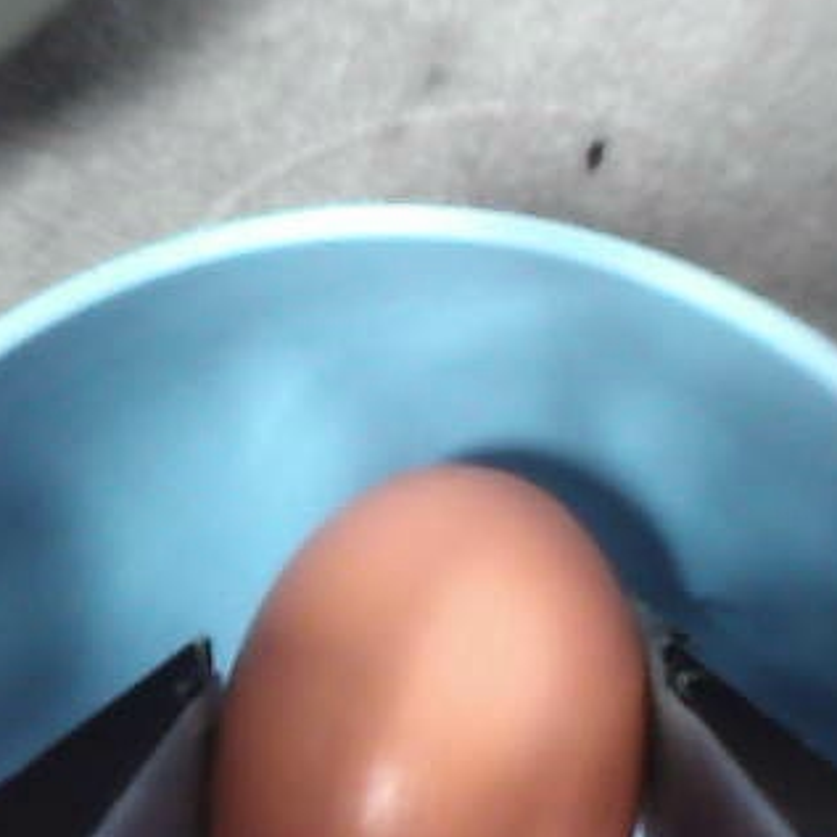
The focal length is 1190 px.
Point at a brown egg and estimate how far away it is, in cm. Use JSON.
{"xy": [429, 748], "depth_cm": 9.8}
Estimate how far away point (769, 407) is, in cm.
10.5
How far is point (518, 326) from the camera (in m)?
0.11
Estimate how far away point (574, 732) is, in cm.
10.4
